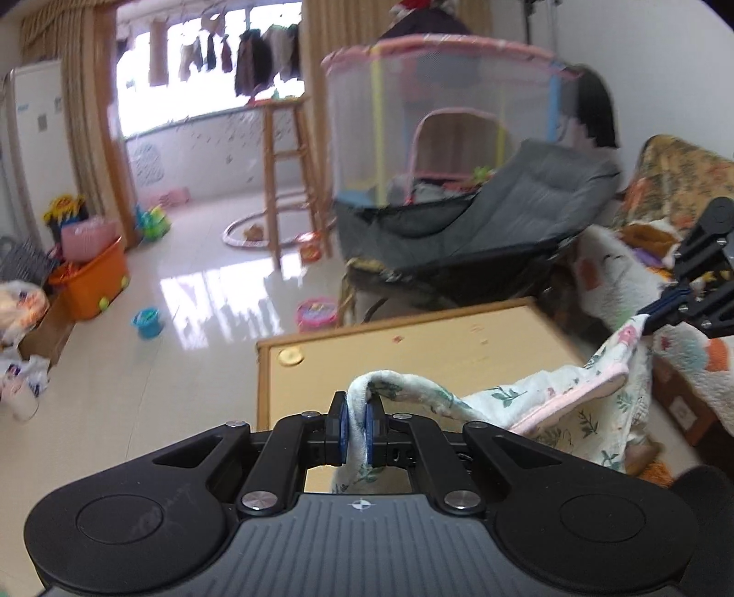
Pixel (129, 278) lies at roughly 187 cm from the camera.
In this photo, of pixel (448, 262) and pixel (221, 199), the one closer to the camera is pixel (448, 262).
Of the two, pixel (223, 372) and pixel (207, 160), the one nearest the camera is pixel (223, 372).
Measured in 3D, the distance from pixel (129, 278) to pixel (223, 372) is 129 cm.
